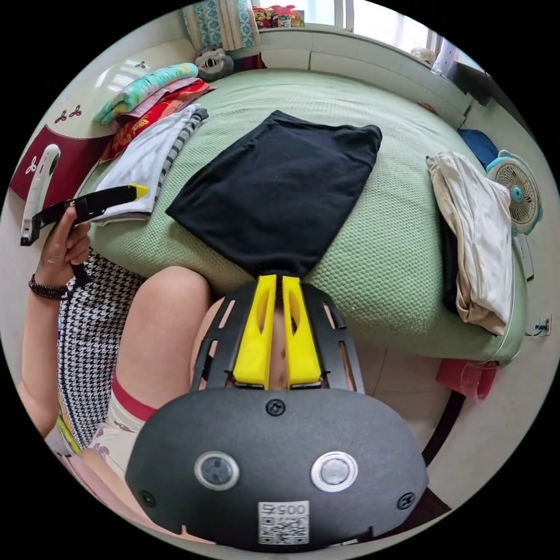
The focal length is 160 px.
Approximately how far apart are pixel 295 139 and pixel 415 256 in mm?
331

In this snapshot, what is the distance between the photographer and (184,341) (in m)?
0.185

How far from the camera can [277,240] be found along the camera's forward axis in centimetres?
22.7

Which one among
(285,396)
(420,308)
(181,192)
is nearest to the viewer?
(285,396)

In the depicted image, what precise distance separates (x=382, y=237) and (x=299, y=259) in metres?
0.138

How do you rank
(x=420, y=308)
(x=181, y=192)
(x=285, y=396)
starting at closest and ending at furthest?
(x=285, y=396), (x=420, y=308), (x=181, y=192)

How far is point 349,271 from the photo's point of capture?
0.714ft

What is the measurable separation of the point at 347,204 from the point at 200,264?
0.846 ft

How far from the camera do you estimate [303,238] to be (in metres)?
0.225

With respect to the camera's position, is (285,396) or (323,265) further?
(323,265)

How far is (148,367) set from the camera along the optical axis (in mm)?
159

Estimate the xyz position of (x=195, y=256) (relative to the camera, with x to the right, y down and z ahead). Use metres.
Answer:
(-0.147, -0.045, 0.253)

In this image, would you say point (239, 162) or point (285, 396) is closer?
point (285, 396)

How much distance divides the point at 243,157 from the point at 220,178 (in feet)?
0.211

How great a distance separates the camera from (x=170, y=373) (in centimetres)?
16.6

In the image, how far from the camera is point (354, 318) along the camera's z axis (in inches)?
8.84

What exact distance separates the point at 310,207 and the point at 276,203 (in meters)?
0.052

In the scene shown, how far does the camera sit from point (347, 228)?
22.5 centimetres

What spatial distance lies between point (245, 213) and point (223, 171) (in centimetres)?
10.9

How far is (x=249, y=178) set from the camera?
243 mm

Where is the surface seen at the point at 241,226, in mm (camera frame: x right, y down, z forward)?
(-60, -86, 232)

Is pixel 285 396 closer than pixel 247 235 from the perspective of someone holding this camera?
Yes

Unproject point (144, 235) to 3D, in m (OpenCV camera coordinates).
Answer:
(-0.294, -0.103, 0.266)
